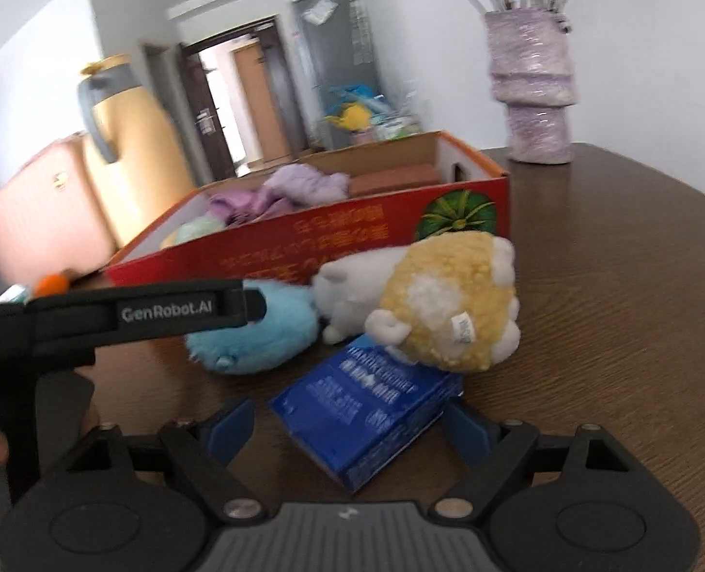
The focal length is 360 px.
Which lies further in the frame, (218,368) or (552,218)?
(552,218)

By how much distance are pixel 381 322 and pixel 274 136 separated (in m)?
4.940

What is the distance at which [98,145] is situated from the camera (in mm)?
334

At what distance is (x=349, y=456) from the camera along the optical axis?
0.123 meters

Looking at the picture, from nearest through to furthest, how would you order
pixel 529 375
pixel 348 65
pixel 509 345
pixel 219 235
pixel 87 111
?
pixel 509 345 → pixel 529 375 → pixel 219 235 → pixel 87 111 → pixel 348 65

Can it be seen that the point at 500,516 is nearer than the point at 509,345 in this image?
Yes

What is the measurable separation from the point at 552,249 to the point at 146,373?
32.9 centimetres

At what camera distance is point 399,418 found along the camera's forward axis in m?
0.134

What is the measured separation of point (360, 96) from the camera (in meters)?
2.250

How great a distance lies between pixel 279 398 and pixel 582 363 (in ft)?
0.504

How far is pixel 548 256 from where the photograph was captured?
249 millimetres

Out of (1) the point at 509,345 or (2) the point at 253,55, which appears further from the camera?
(2) the point at 253,55

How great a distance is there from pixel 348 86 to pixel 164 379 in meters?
2.687

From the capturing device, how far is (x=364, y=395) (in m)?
0.146

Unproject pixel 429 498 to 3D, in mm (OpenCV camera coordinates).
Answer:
(31, 83, 122)

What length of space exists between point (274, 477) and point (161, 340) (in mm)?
178

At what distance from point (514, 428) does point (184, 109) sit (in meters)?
4.263

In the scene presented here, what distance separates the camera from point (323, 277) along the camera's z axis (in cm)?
20.5

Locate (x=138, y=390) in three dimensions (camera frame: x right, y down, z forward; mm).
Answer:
(-154, 72, 218)

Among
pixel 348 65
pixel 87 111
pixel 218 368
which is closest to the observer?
pixel 218 368

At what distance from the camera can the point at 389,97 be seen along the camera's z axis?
2462 millimetres

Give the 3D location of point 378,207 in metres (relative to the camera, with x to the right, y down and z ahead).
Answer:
(0.016, -0.050, 0.226)

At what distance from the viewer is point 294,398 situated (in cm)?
15.0
